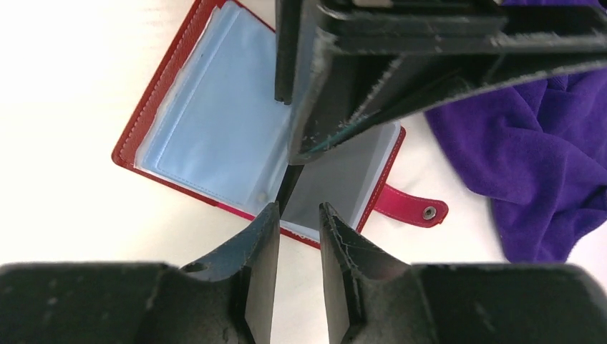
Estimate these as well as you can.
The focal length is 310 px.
Query: Is the purple cloth seen at (x=521, y=134) neither right of the centre nor in the exact middle of the photo?
Result: no
Query: With x increasing rightward, is the step dx from the purple cloth seen at (x=521, y=134) to the image centre positive?
Result: no
Query: Suppose the image were accidentally flipped top-to-bottom. On which side of centre would the red card holder seen at (x=403, y=207) then be, left or right?
Result: right
